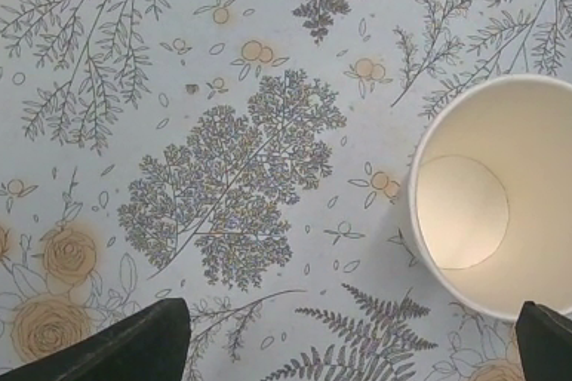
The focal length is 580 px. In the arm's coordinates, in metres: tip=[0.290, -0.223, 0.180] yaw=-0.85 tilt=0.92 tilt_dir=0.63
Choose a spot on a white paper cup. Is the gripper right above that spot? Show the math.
White paper cup: at (526, 184)
Where the gripper would land: (323, 291)
Offset right in the image ~ 0.098 m
Offset up in the image ~ 0.054 m
Image right, in the arm's axes = (cos(yaw), sin(yaw)) = (cos(-0.85), sin(-0.85)) = (0.660, -0.751)
Image up, in the arm's axes = (-sin(yaw), cos(yaw)) = (0.751, 0.660)
Move = offset right * image right + offset up * image up = 0.098 * (0.660, -0.751) + 0.054 * (0.751, 0.660) = (0.105, -0.038) m
Goal = tip + move = (0.290, -0.223) + (0.105, -0.038) = (0.395, -0.261) m
Length of the move = sqrt(0.105**2 + (-0.038)**2) = 0.112 m
Lined up (within 0.02 m)? 0.112 >= 0.02, so no
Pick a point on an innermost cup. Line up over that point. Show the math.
Innermost cup: at (464, 203)
Where the gripper would land: (323, 291)
Offset right in the image ~ 0.076 m
Offset up in the image ~ 0.047 m
Image right, in the arm's axes = (cos(yaw), sin(yaw)) = (cos(-0.85), sin(-0.85)) = (0.660, -0.751)
Image up, in the arm's axes = (-sin(yaw), cos(yaw)) = (0.751, 0.660)
Move = offset right * image right + offset up * image up = 0.076 * (0.660, -0.751) + 0.047 * (0.751, 0.660) = (0.085, -0.026) m
Goal = tip + move = (0.290, -0.223) + (0.085, -0.026) = (0.375, -0.249) m
Length of the move = sqrt(0.085**2 + (-0.026)**2) = 0.089 m
Lined up to begin with (within 0.02 m)? 0.089 >= 0.02, so no
